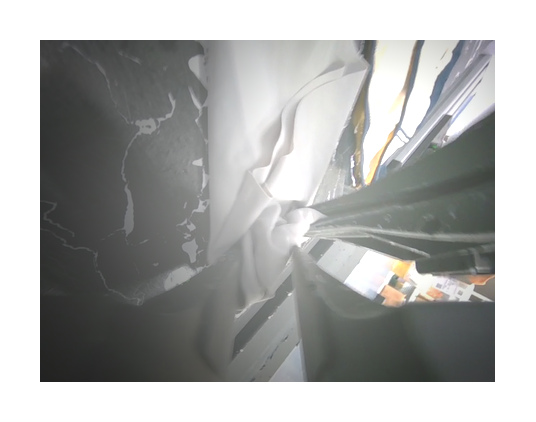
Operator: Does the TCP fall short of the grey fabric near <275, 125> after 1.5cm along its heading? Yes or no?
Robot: Yes.
